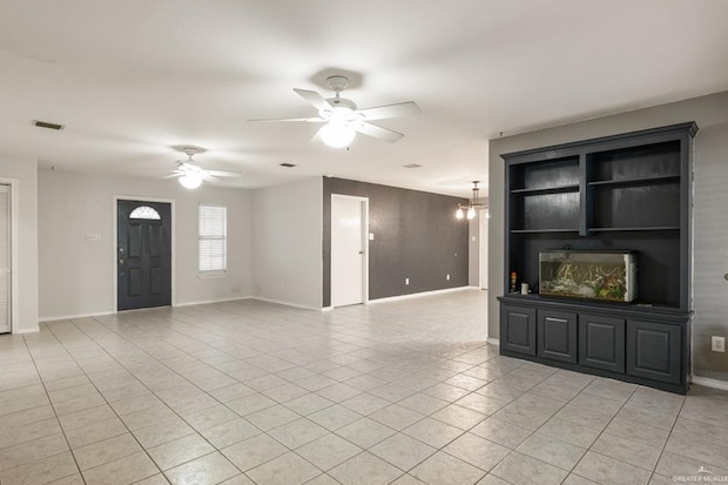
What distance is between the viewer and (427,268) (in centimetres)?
914

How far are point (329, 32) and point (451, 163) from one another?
401 cm

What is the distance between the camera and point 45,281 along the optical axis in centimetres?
622

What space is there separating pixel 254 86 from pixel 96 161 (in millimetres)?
3983

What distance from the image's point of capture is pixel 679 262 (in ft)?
11.3

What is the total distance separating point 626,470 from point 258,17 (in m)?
3.15

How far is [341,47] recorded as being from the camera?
8.01 ft

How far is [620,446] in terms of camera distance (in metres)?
2.38

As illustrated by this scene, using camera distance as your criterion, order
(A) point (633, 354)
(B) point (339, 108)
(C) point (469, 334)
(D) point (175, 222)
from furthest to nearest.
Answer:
(D) point (175, 222)
(C) point (469, 334)
(A) point (633, 354)
(B) point (339, 108)

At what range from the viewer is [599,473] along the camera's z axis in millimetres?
2110

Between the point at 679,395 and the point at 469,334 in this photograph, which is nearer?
the point at 679,395

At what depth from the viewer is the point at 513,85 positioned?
120 inches

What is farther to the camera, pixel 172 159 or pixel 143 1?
pixel 172 159

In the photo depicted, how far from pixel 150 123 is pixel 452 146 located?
11.1ft

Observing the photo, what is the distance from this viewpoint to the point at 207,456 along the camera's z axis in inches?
90.4

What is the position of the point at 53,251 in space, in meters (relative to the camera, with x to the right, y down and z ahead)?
(-4.96, 0.15, 6.29)

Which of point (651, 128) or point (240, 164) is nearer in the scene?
point (651, 128)

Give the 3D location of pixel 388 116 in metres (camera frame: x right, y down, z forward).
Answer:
(0.18, -0.91, 2.87)

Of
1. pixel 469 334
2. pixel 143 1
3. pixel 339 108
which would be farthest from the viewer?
pixel 469 334

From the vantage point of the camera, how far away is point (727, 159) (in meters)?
3.24

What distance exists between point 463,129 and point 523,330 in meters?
2.21

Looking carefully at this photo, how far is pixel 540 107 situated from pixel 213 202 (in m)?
6.59

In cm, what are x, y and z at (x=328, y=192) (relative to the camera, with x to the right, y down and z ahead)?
(-65, -91, 712)
